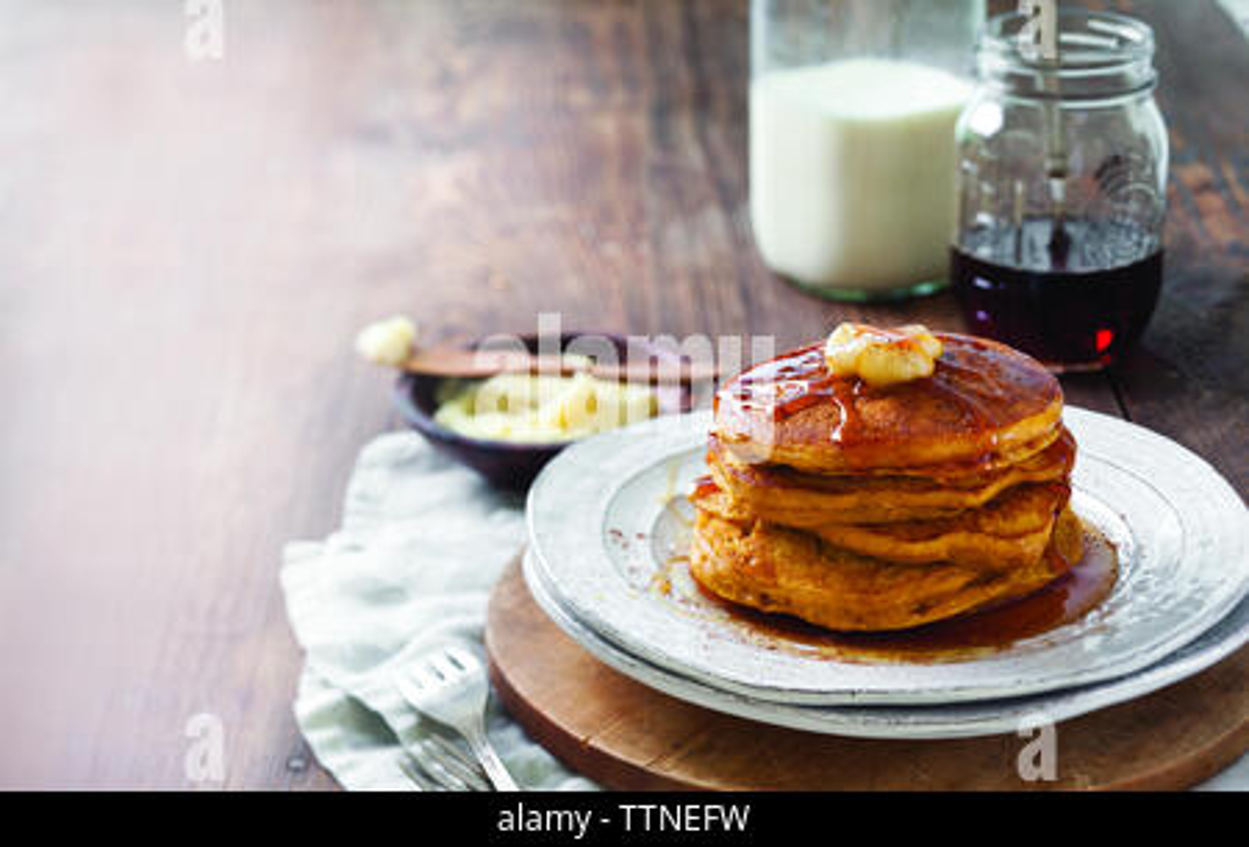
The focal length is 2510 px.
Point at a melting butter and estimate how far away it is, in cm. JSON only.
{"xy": [881, 354], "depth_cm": 74.3}
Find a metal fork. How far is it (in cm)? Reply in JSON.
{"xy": [456, 703], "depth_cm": 77.3}
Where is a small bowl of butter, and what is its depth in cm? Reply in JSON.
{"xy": [534, 406], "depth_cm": 96.8}
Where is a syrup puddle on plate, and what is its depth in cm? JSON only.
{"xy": [895, 642], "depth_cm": 74.3}
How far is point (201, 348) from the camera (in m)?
1.147
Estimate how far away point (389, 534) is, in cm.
90.8
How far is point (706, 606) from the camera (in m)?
0.771
